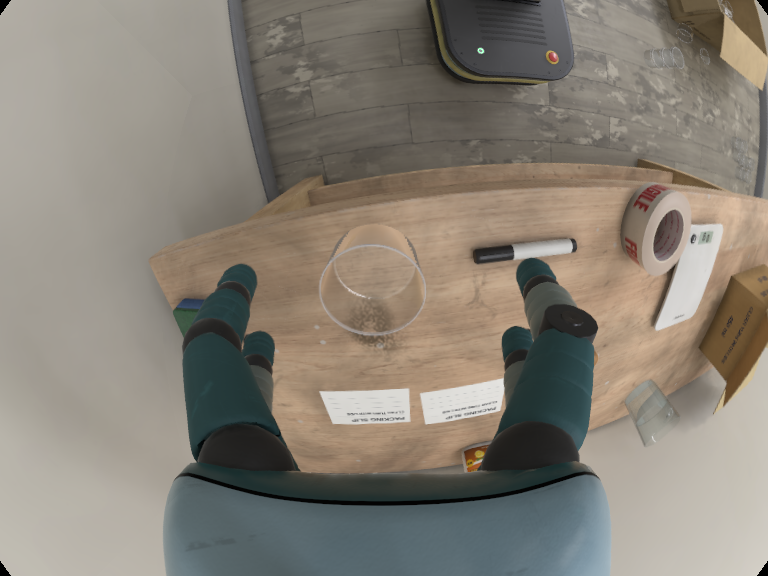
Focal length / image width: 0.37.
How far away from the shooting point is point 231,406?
4.5cm

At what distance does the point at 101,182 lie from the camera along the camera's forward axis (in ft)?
0.921

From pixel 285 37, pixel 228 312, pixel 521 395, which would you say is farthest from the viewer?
pixel 285 37

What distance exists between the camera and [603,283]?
33.3 cm

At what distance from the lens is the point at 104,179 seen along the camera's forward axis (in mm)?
287

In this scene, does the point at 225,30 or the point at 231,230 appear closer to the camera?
the point at 231,230

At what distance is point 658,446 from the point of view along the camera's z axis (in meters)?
0.444

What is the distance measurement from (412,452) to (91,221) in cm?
76.9

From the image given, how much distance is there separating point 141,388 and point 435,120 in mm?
1139

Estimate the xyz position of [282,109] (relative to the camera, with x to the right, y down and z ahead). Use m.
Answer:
(-0.379, -0.667, 0.869)

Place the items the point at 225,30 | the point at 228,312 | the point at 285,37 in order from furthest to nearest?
the point at 285,37, the point at 225,30, the point at 228,312

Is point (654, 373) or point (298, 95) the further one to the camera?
point (298, 95)

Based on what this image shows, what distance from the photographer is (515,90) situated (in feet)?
2.676

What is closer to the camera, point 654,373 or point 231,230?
point 231,230

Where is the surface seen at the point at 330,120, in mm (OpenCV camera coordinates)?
(-196, -612, 902)

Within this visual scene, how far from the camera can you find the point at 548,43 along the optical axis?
1.741 ft

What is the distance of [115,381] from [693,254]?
99.0 cm

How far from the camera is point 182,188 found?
0.506 meters

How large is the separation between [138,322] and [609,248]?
756 millimetres

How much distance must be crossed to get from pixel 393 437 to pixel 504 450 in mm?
558

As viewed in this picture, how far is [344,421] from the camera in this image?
1.612 feet

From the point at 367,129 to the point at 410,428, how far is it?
95.4 centimetres

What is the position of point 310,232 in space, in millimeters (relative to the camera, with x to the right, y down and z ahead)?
(-81, -61, 301)
